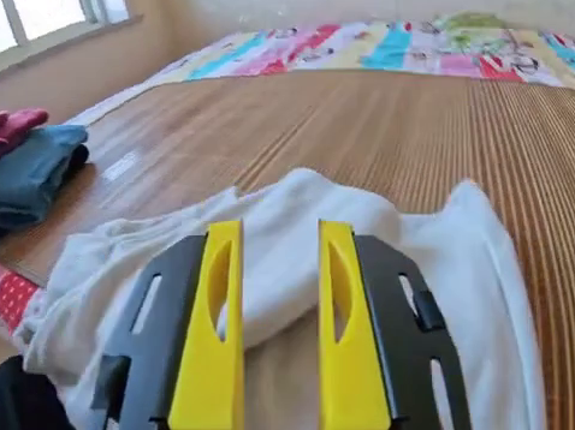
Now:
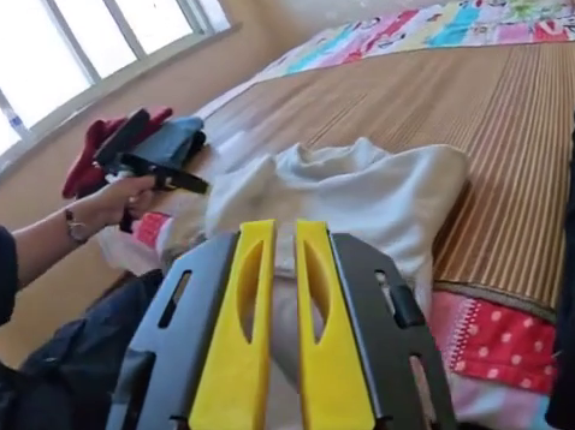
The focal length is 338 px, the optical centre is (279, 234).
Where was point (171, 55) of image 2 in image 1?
[56, 44]
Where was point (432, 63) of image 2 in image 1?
[378, 88]
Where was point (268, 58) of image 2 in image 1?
[167, 59]
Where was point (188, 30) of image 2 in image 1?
[80, 16]
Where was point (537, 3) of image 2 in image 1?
[477, 35]
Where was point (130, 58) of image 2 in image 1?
[9, 43]
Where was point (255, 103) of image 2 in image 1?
[152, 114]
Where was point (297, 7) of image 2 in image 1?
[206, 6]
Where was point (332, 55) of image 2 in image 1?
[245, 63]
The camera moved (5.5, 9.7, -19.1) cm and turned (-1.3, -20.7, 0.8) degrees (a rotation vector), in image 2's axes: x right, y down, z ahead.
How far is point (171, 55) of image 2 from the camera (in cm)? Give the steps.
In image 1: (56, 44)
Lens distortion: too large to triangulate
Estimated depth ≈ 180.2 cm
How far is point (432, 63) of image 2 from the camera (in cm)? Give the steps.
In image 1: (378, 88)
Lens distortion: too large to triangulate
Estimated depth ≈ 77.2 cm
